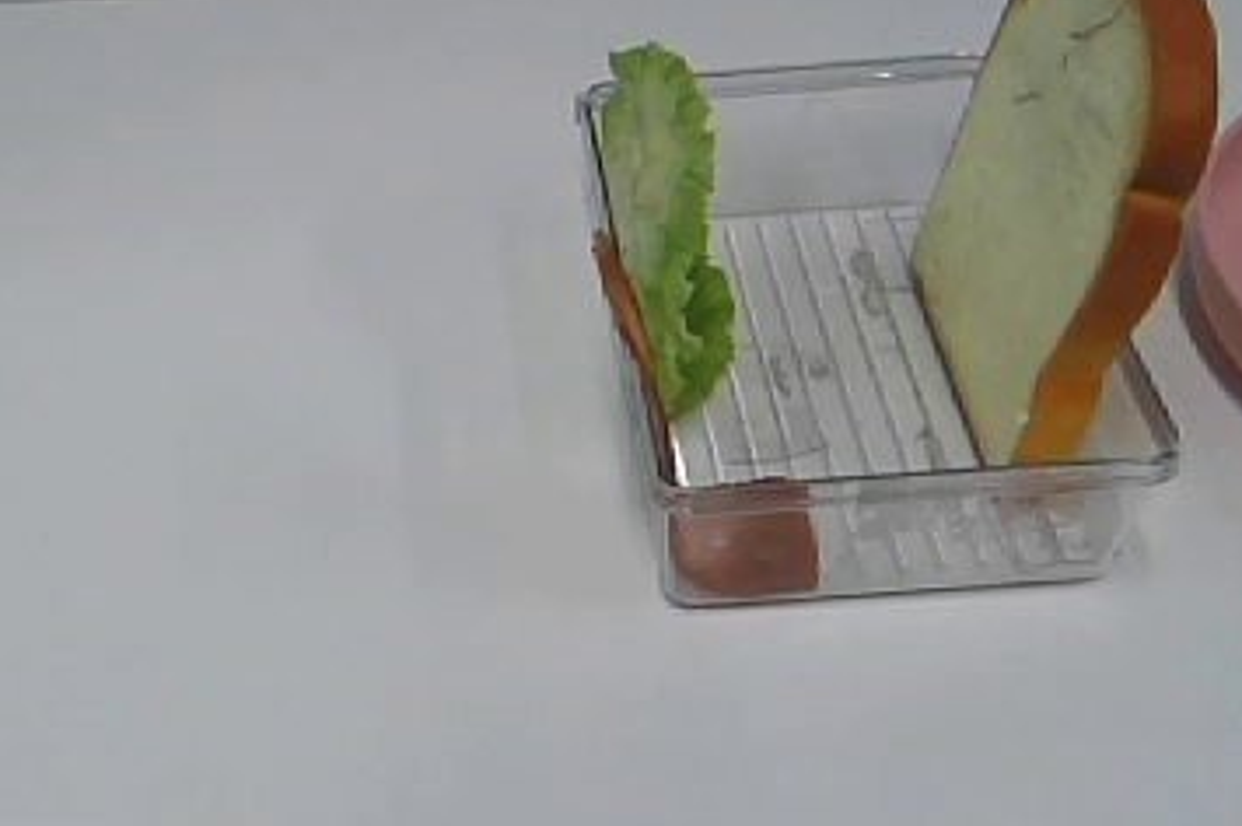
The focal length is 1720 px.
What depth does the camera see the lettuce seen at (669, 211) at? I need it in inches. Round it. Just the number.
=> 19
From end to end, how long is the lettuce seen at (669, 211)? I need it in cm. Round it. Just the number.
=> 11
